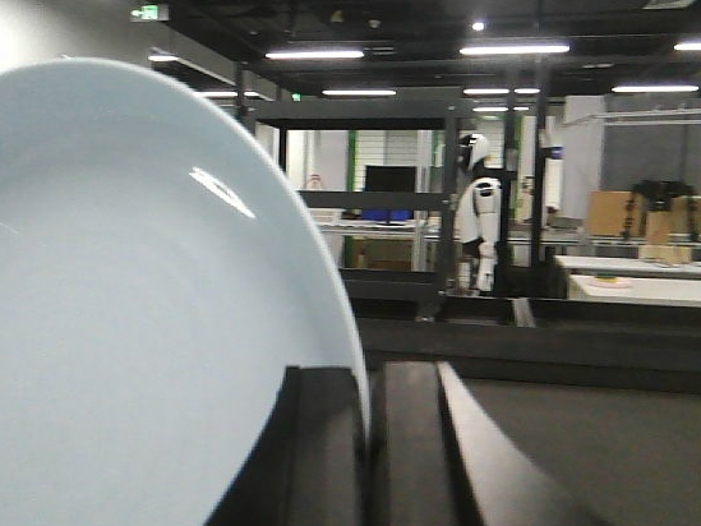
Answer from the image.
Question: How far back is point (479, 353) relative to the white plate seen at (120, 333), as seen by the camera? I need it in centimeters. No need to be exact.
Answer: ~93cm

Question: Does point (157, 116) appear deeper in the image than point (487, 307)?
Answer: No

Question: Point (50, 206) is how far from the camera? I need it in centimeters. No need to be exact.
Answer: ~17cm

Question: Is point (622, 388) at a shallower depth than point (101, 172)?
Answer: No

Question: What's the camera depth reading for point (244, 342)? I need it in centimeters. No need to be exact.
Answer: ~15cm

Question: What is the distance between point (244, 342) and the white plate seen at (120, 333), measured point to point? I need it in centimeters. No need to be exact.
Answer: ~3cm

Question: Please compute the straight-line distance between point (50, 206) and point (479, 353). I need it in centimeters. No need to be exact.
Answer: ~98cm

